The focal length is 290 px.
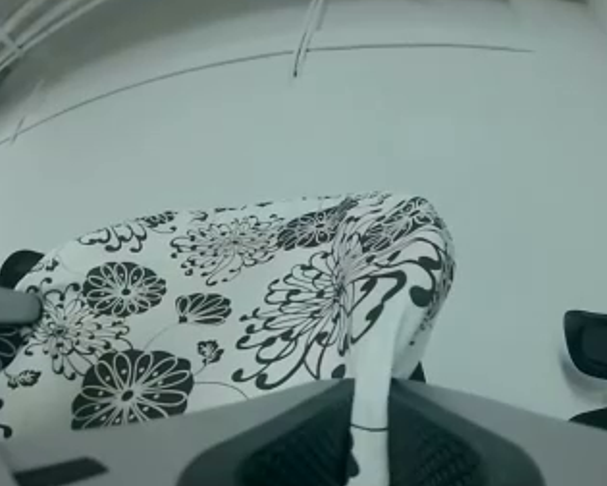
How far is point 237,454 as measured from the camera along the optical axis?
0.06 meters

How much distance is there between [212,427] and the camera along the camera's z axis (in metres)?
0.07

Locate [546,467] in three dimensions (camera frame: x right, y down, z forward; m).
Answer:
(0.050, 0.051, 0.040)

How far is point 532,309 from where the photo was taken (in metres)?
0.20

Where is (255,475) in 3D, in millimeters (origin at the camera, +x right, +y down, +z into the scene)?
(-15, 56, 62)

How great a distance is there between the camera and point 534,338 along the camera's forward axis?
0.631 ft

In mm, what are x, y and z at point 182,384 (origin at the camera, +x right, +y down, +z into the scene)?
(-79, 88, 175)

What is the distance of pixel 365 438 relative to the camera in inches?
3.59

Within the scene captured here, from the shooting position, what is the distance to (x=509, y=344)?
198mm

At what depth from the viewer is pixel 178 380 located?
0.588ft

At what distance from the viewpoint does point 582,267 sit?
20.0cm

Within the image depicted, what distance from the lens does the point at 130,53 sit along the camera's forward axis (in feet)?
2.01
